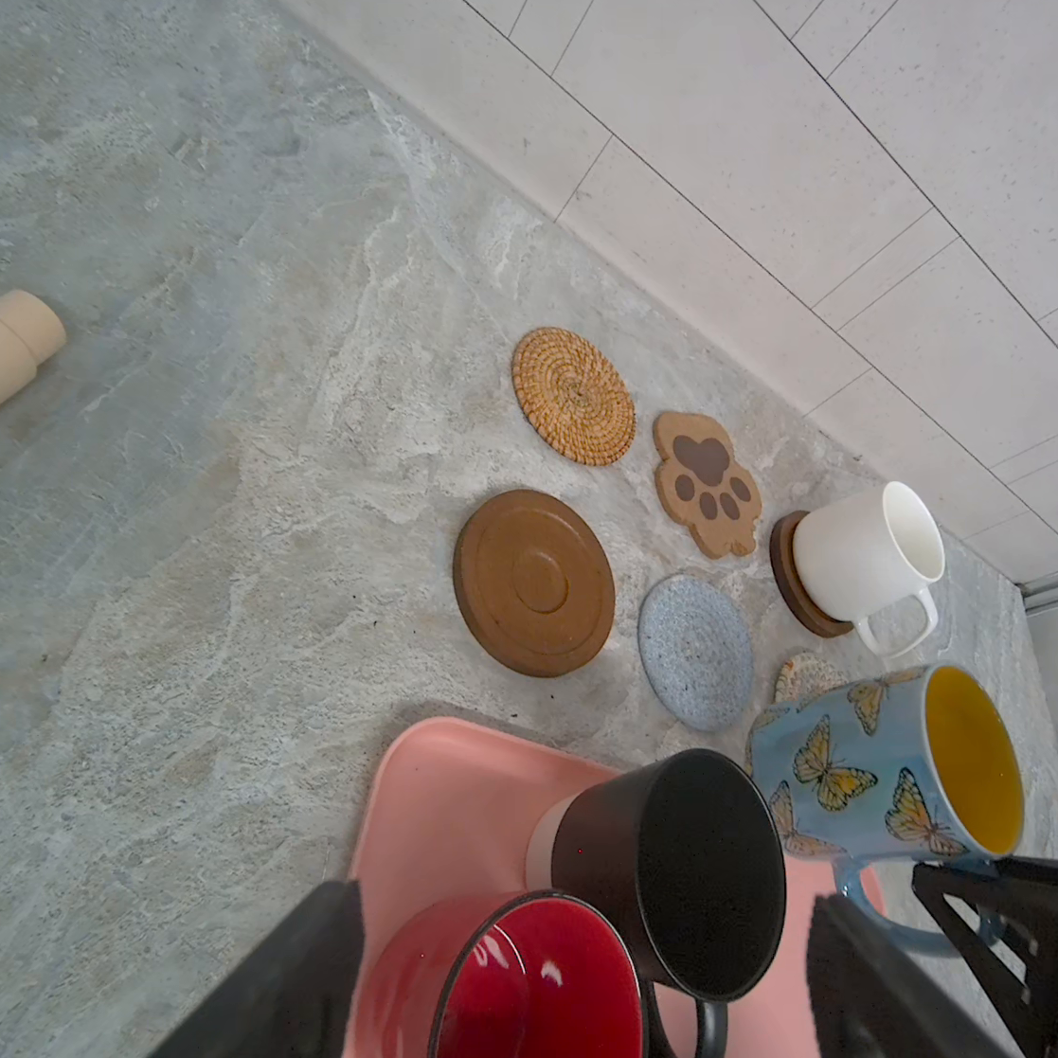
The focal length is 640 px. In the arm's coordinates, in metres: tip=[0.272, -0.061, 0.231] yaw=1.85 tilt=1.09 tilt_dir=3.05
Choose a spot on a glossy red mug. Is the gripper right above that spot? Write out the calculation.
Glossy red mug: pixel (499, 991)
Where the gripper would land: (254, 924)
Gap right in the picture ≈ 0.107 m
Gap up in the picture ≈ -0.026 m
Picture right, in the arm's axes = (cos(yaw), sin(yaw)) = (cos(1.85), sin(1.85)) = (-0.276, 0.961)
Picture up, in the arm's axes = (-sin(yaw), cos(yaw)) = (-0.961, -0.276)
Move = gap right · picture right + gap up · picture up = 0.107 · (-0.276, 0.961) + (-0.026) · (-0.961, -0.276) = (-0.005, 0.110) m
Target = tip + move = (0.272, -0.061) + (-0.005, 0.110) = (0.267, 0.049) m
Length of the move = √((-0.005)² + 0.110²) = 0.110 m
Lined up (within 0.02 m)? 0.110 ≥ 0.02, so no
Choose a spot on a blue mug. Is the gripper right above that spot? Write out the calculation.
Blue mug: pixel (885, 774)
Where the gripper would land: (254, 924)
Gap right in the picture ≈ 0.238 m
Gap up in the picture ≈ 0.057 m
Picture right, in the arm's axes = (cos(yaw), sin(yaw)) = (cos(1.85), sin(1.85)) = (-0.276, 0.961)
Picture up, in the arm's axes = (-sin(yaw), cos(yaw)) = (-0.961, -0.276)
Move = gap right · picture right + gap up · picture up = 0.238 · (-0.276, 0.961) + 0.057 · (-0.961, -0.276) = (-0.120, 0.213) m
Target = tip + move = (0.272, -0.061) + (-0.120, 0.213) = (0.152, 0.152) m
Length of the move = √((-0.120)² + 0.213²) = 0.244 m
Lined up (within 0.02 m)? 0.244 ≥ 0.02, so no
